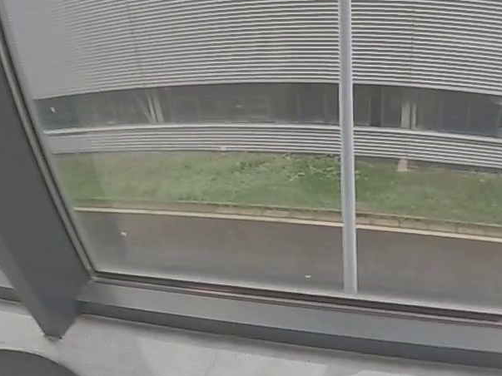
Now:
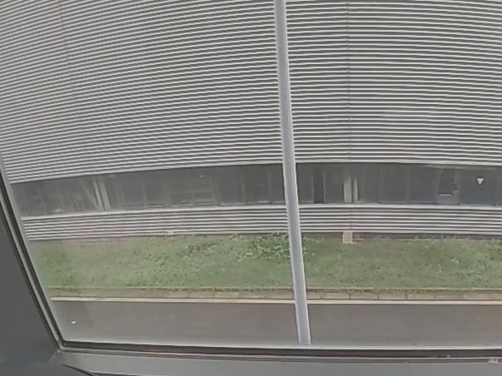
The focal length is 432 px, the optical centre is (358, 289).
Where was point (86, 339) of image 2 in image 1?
[121, 271]
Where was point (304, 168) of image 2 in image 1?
[361, 90]
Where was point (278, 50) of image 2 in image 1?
out of view
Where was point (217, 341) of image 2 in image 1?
[254, 282]
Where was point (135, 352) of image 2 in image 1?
[168, 287]
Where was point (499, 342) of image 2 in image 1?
out of view
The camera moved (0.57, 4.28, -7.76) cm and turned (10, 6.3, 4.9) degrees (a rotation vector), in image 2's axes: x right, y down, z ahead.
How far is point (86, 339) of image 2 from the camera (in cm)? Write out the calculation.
Same point in image 1: (121, 271)
Lens distortion: too large to triangulate
Estimated depth ~ 89.0 cm
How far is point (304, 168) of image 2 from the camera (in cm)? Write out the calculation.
Same point in image 1: (361, 90)
Lens distortion: too large to triangulate
Estimated depth ~ 69.1 cm
